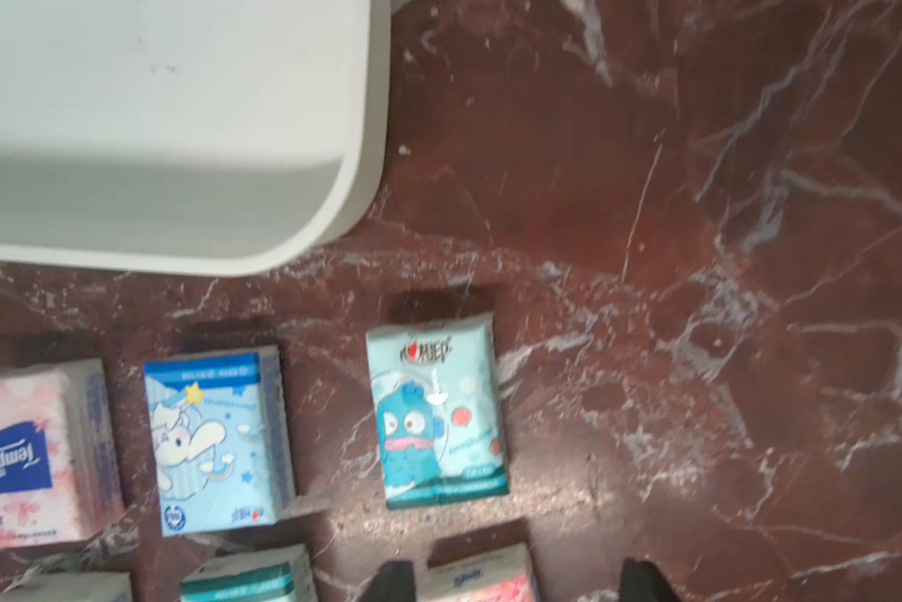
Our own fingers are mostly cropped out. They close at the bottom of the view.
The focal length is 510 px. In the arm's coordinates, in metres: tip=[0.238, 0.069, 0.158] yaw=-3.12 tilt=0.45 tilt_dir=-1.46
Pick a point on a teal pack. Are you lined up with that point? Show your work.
Teal pack: pixel (433, 363)
Where the gripper would land: (531, 404)
Offset right in the image ≈ -0.042 m
Offset up in the image ≈ 0.023 m
Image right, in the arm's axes = (cos(yaw), sin(yaw)) = (cos(-3.12), sin(-3.12)) = (-1.000, -0.022)
Image up, in the arm's axes = (-sin(yaw), cos(yaw)) = (0.022, -1.000)
Move = offset right × image right + offset up × image up = -0.042 × (-1.000, -0.022) + 0.023 × (0.022, -1.000) = (0.043, -0.022) m
Target = tip + move = (0.238, 0.069) + (0.043, -0.022) = (0.281, 0.047) m
Length of the move = √(0.043² + (-0.022)²) = 0.048 m
Lined up (within 0.02 m)? 0.048 ≥ 0.02, so no
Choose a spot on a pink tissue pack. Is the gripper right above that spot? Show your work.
Pink tissue pack: pixel (35, 413)
Where the gripper would land: (531, 404)
Offset right in the image ≈ -0.221 m
Offset up in the image ≈ -0.002 m
Image right, in the arm's axes = (cos(yaw), sin(yaw)) = (cos(-3.12), sin(-3.12)) = (-1.000, -0.022)
Image up, in the arm's axes = (-sin(yaw), cos(yaw)) = (0.022, -1.000)
Move = offset right × image right + offset up × image up = -0.221 × (-1.000, -0.022) + (-0.002) × (0.022, -1.000) = (0.221, 0.007) m
Target = tip + move = (0.238, 0.069) + (0.221, 0.007) = (0.459, 0.076) m
Length of the move = √(0.221² + 0.007²) = 0.221 m
Lined up (within 0.02 m)? 0.221 ≥ 0.02, so no
